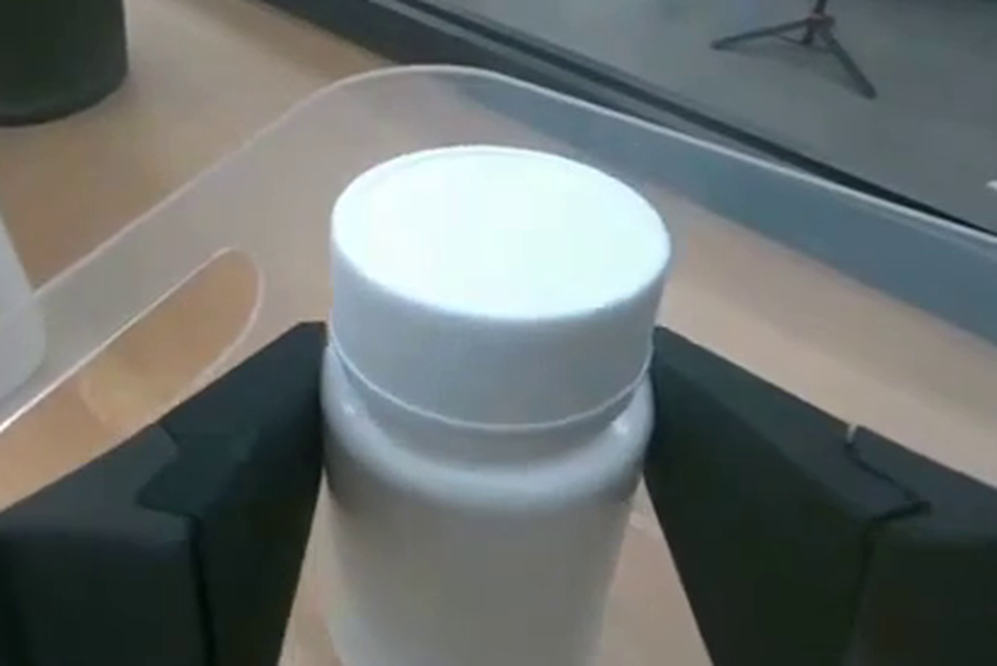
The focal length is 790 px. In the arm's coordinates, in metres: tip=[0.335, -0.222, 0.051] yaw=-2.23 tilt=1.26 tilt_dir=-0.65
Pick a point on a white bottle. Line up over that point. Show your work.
White bottle: pixel (490, 398)
Going straight down, the gripper lands at: (487, 374)
Error right in the image ≈ -0.003 m
Error up in the image ≈ -0.024 m
Image right, in the arm's axes = (cos(yaw), sin(yaw)) = (cos(-2.23), sin(-2.23)) = (-0.612, -0.790)
Image up, in the arm's axes = (-sin(yaw), cos(yaw)) = (0.790, -0.612)
Move = error right × image right + error up × image up = -0.003 × (-0.612, -0.790) + (-0.024) × (0.790, -0.612) = (-0.017, 0.017) m
New position = tip + move = (0.335, -0.222) + (-0.017, 0.017) = (0.318, -0.205) m
Length of the move = √((-0.017)² + 0.017²) = 0.024 m
Lined up already (within 0.02 m)? 0.024 ≥ 0.02, so no
